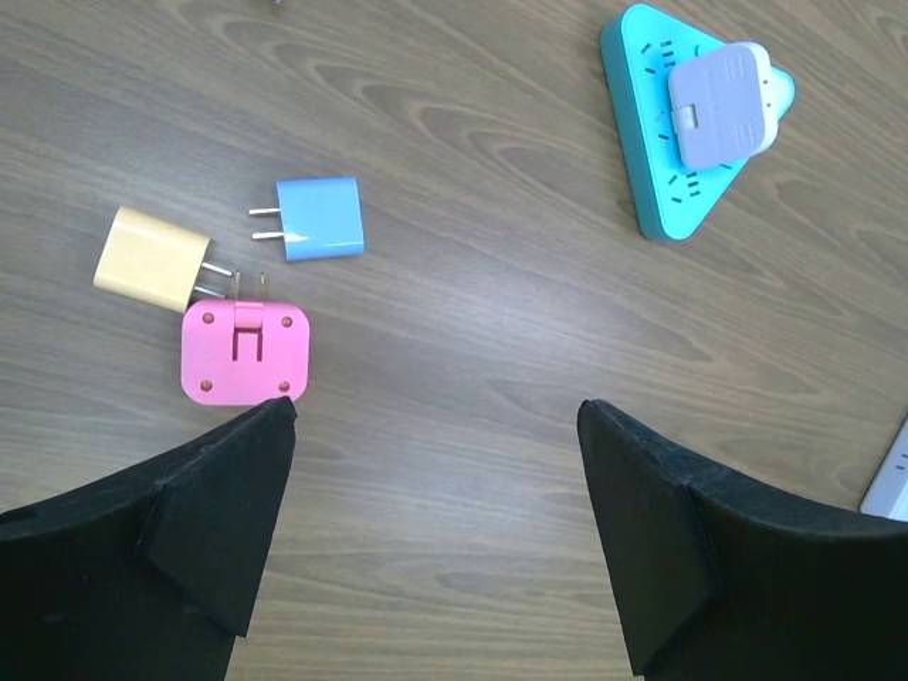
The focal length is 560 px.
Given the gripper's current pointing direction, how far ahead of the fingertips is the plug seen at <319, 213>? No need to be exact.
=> 6 in.
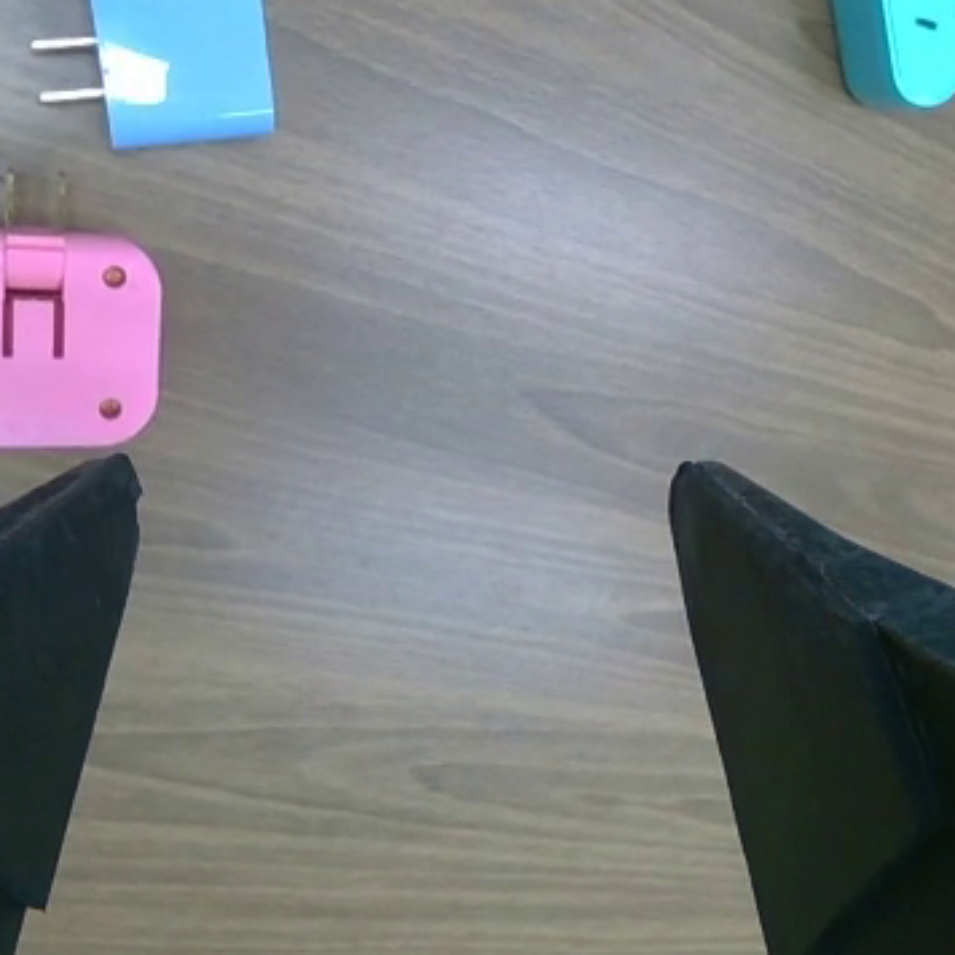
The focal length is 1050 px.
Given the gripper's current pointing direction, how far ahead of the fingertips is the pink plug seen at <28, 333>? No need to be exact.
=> 4 in.
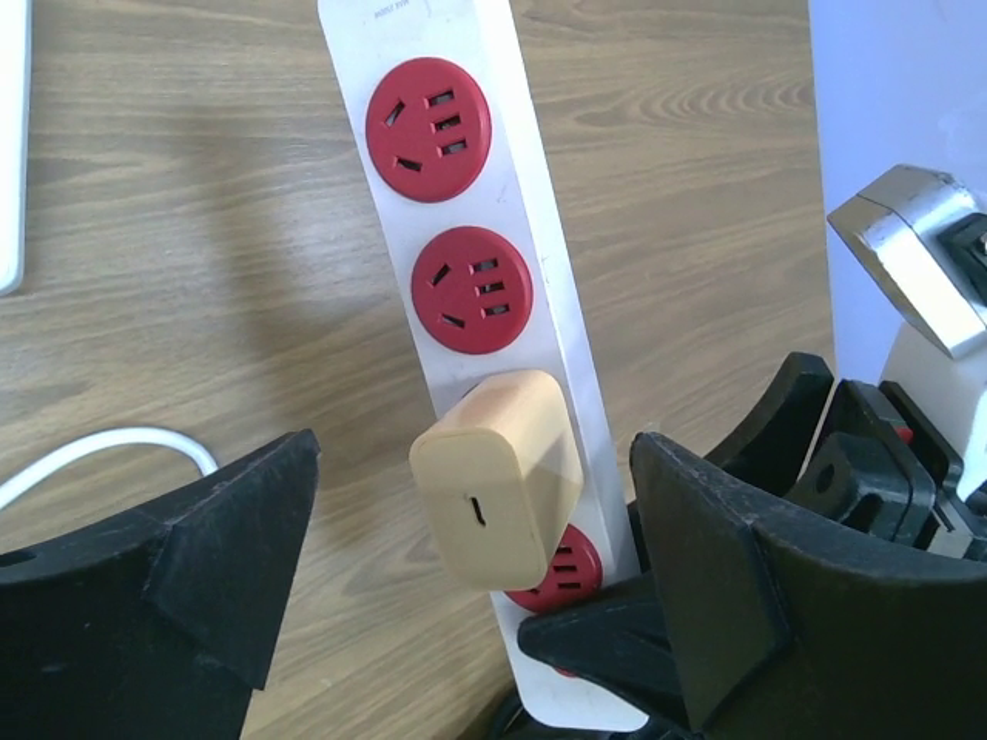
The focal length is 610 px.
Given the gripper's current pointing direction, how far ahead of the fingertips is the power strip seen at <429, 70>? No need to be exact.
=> 3 in.
